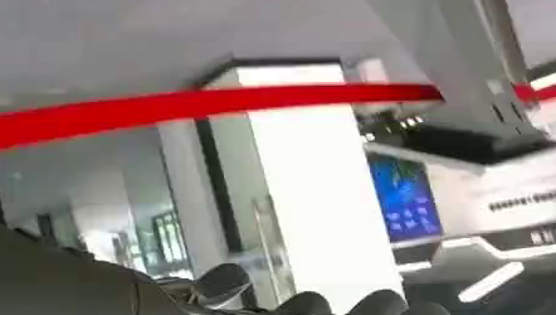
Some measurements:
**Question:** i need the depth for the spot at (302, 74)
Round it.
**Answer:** 12 feet

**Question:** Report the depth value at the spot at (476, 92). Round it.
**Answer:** 4 feet

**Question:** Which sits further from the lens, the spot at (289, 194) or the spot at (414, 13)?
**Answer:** the spot at (289, 194)

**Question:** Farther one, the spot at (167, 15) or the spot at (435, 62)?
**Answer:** the spot at (167, 15)

